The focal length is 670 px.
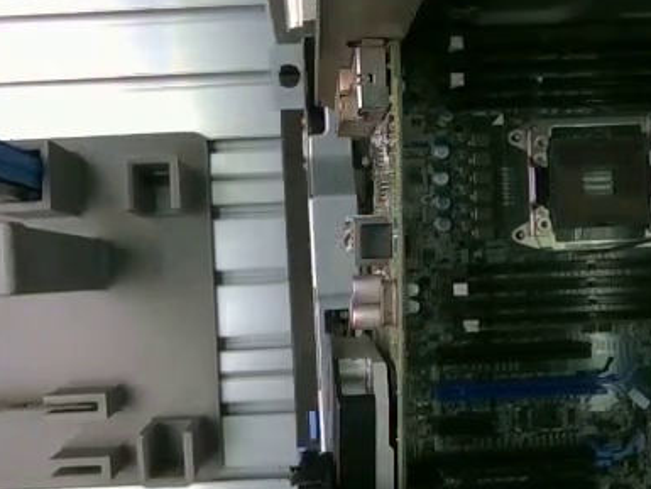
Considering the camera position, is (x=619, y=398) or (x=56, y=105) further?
(x=56, y=105)

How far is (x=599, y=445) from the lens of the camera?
0.379 metres

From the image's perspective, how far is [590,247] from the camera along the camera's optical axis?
1.254ft

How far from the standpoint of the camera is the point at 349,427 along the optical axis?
13.6 centimetres

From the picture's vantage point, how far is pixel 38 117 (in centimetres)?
40.7

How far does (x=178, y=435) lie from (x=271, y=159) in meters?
0.172

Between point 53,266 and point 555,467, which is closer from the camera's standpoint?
point 53,266

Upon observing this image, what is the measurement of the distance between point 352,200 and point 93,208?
0.731 ft

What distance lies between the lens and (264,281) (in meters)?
0.403

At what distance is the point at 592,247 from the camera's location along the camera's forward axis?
38.2 centimetres

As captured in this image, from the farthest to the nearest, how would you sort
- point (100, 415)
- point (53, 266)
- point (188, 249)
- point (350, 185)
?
point (188, 249) > point (100, 415) > point (53, 266) > point (350, 185)

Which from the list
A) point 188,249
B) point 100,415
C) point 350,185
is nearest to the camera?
point 350,185

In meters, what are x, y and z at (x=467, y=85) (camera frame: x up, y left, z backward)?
(0.090, -0.081, -0.383)

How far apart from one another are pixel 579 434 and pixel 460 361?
0.082m

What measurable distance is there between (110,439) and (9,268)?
6.87 inches

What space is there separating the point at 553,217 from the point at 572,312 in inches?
2.20

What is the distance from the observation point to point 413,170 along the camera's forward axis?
0.385m

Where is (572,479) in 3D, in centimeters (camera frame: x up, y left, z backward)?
(-13.7, -14.4, -37.8)

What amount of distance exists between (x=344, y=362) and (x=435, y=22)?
0.284m

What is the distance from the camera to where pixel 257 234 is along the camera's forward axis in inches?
15.90

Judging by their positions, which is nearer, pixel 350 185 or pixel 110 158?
pixel 350 185

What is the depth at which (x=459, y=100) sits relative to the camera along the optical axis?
1.262ft

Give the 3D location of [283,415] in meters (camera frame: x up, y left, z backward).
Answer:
(-0.104, 0.026, -0.400)
